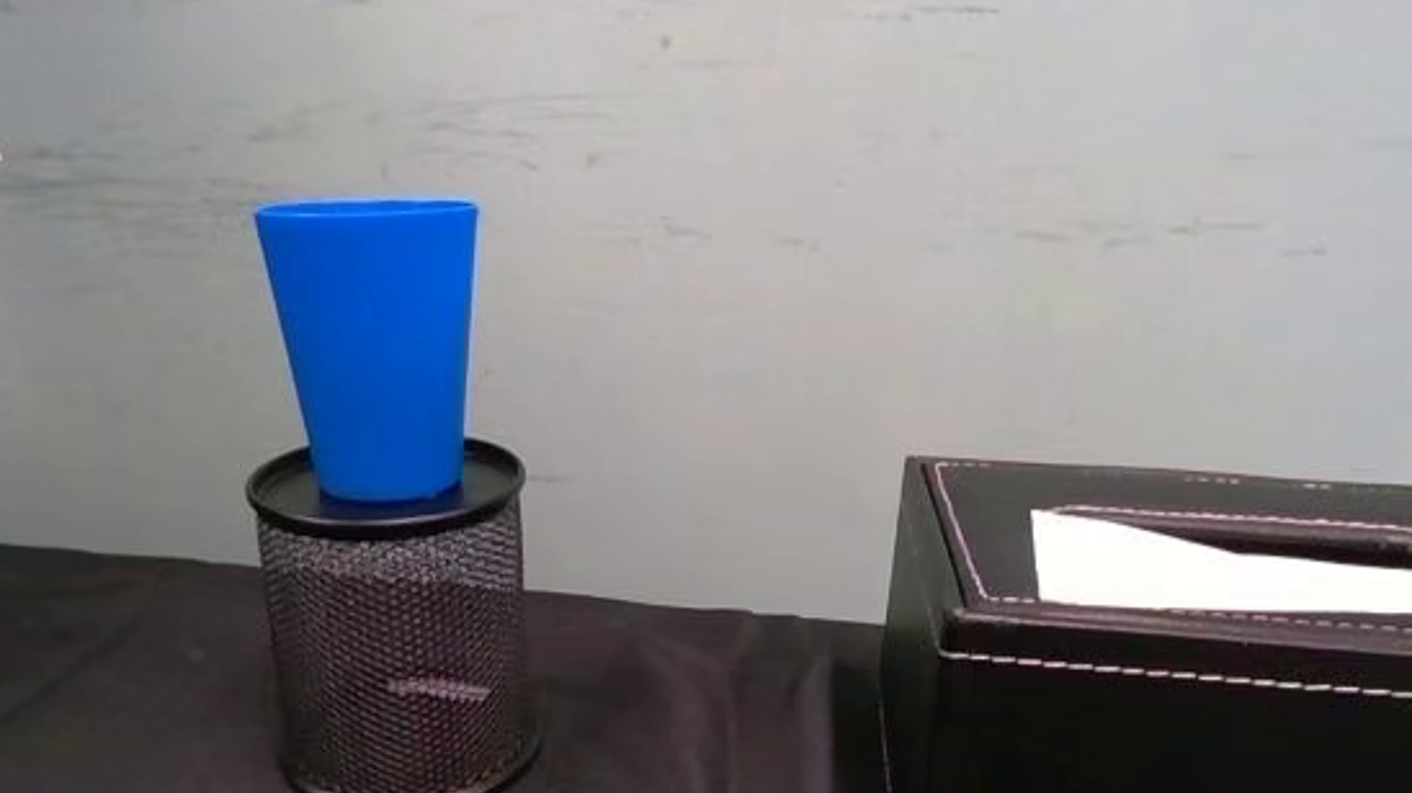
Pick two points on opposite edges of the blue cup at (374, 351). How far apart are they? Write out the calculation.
Real span ≈ 4.9 cm
Endpoints: (289, 351), (467, 351)
Span in pixels = 467 − 289 = 178 px
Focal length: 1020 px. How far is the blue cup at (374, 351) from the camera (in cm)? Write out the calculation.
Depth = focal length × real span / span in pixels = 1020 × 4.9 / 178 = 28.1 cm
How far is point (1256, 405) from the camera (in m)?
0.663
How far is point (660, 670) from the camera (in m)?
0.397
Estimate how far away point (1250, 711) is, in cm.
22.1
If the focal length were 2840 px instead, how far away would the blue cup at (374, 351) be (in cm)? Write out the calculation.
Depth = focal length × real span / span in pixels = 2840 × 4.9 / 178 = 78.2 cm
